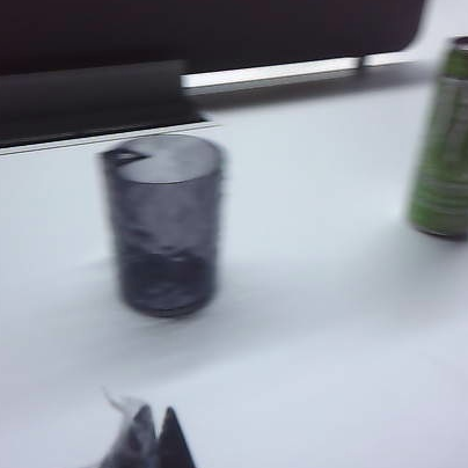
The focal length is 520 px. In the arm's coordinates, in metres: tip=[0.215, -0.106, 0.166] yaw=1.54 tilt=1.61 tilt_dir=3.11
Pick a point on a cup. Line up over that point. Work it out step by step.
Cup: at (163, 222)
Going straight down, the gripper lands: below the image
Offset right in the image ≈ -0.021 m
Offset up in the image ≈ 0.204 m
Image right, in the arm's axes = (cos(yaw), sin(yaw)) = (cos(1.54), sin(1.54)) = (0.031, 1.000)
Image up, in the arm's axes = (-sin(yaw), cos(yaw)) = (-1.000, 0.031)
Move = offset right × image right + offset up × image up = -0.021 × (0.031, 1.000) + 0.204 × (-1.000, 0.031) = (-0.205, -0.015) m
Goal = tip + move = (0.215, -0.106) + (-0.205, -0.015) = (0.010, -0.121) m
Distance to move = √((-0.205)² + (-0.015)²) = 0.206 m
Lined up before the move (within 0.02 m)? 0.206 ≥ 0.02, so no
